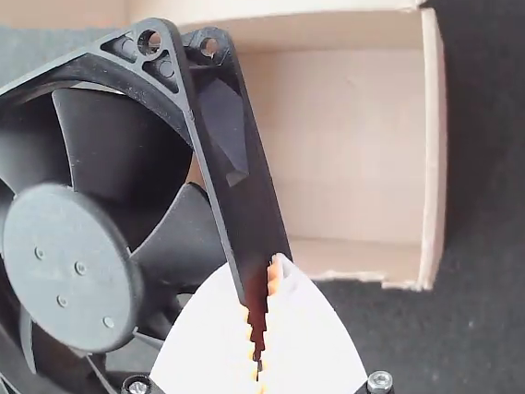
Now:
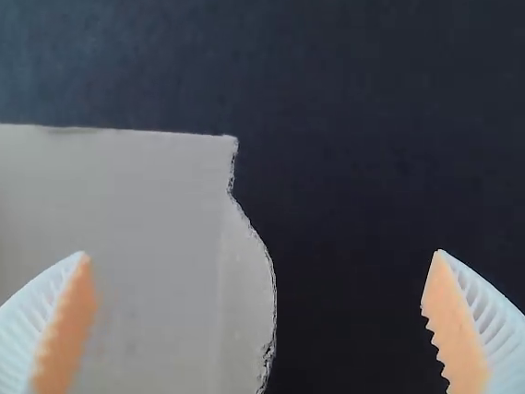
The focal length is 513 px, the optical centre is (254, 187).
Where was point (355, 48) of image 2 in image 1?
out of view
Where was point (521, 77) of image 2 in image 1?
out of view
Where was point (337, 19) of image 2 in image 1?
out of view
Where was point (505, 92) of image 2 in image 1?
out of view
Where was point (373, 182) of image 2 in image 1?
out of view
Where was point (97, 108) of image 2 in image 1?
out of view
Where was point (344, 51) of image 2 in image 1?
out of view
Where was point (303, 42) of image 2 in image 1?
out of view
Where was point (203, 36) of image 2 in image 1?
out of view
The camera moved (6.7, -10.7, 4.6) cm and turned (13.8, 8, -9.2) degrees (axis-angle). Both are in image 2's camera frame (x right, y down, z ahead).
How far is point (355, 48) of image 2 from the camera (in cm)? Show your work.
Match in image 1: out of view, so can't triangulate
Depth ≈ 29.8 cm
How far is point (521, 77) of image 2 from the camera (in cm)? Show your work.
Match in image 1: out of view, so can't triangulate
Depth ≈ 26.4 cm
